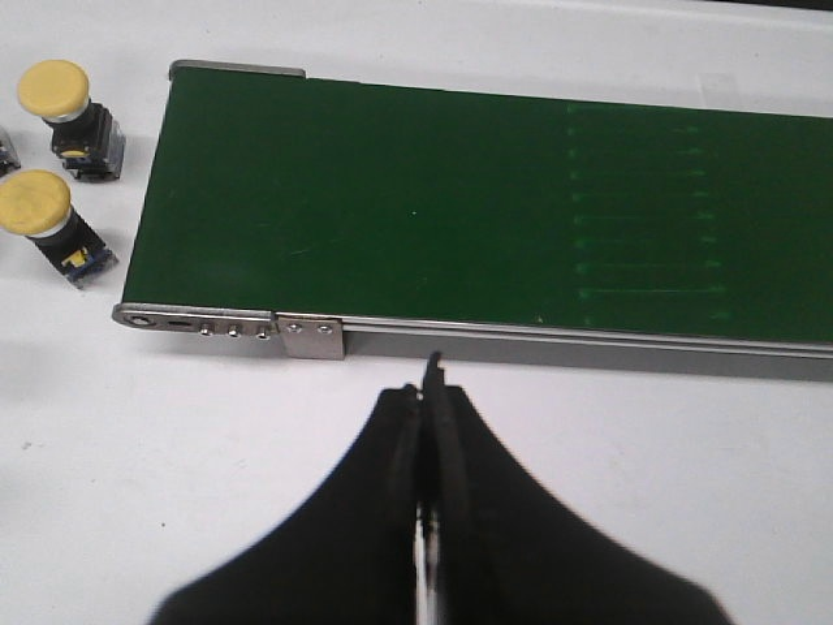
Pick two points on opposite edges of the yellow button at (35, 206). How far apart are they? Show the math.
Real span ≈ 3.6 cm
Edge pixels: (35, 169), (35, 235)
Apparent span = 235 - 169 = 66 px
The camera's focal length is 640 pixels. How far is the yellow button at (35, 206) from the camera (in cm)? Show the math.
Distance from the camera = focal length × real span / apparent span = 640 × 3.6 / 66 = 34.9 cm
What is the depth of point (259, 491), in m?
0.357
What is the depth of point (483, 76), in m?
0.484
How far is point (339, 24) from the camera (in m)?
0.491
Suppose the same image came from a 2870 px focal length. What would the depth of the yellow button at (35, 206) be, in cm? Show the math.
Distance from the camera = focal length × real span / apparent span = 2870 × 3.6 / 66 = 156.5 cm
